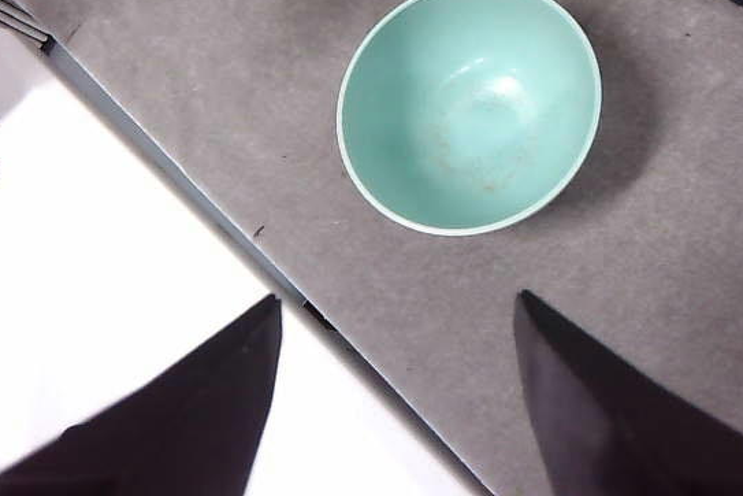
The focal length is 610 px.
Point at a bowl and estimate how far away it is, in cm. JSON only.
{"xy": [470, 106], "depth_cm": 33.0}
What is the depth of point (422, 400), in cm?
30.3
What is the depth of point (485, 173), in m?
0.32
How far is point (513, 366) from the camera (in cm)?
29.3
